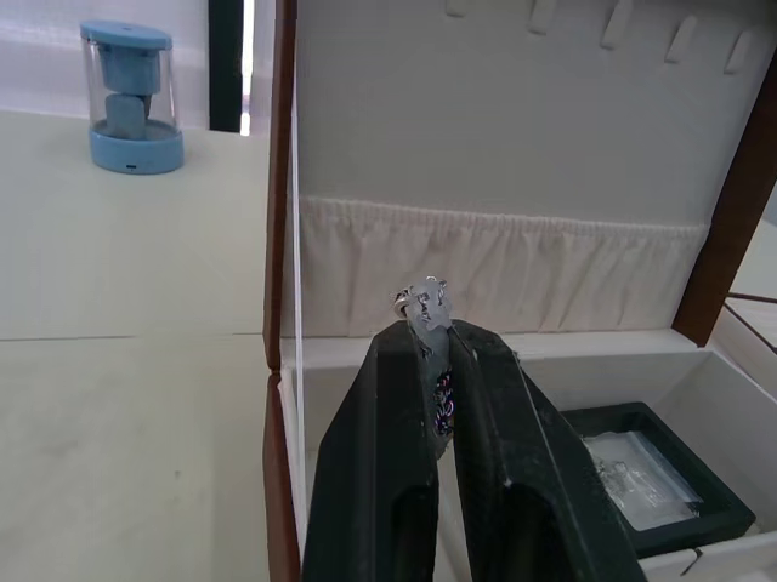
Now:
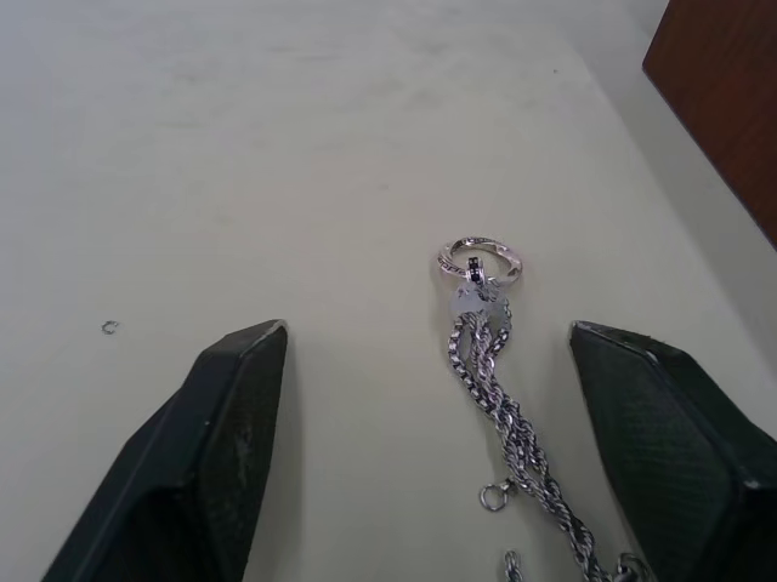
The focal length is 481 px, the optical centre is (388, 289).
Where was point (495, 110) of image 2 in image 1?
[97, 536]
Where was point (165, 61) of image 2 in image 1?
out of view
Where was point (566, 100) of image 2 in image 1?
[178, 511]
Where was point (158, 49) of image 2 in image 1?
out of view
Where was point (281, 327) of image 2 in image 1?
on the gripper
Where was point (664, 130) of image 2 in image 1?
[254, 553]
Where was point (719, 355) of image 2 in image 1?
out of view
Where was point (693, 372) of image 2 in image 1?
on the gripper
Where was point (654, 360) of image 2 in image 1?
on the gripper
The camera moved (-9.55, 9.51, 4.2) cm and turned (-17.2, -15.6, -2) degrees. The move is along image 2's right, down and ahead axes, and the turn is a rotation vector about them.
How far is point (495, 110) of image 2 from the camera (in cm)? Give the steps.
Same point in image 1: (97, 536)
Lens distortion: small
With the camera's turn undone = (97, 536) rotated by (17.2, 15.6, 2) degrees = (267, 351)
Parallax in y = 351 - 110 = 241 px
Pixels from centre = 351 - 289 = 62 px
Depth = (focal length * move down - pixels from centre * move ahead) / parallax = (481 * 9.51 - 62 * 4.2) / 241 = (4574.31 - 260.4) / 241 = 4313.91 / 241 = 17.9 cm
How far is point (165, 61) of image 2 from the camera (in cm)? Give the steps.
Same point in image 1: out of view, so can't triangulate
Depth by eye: about 20.0 cm
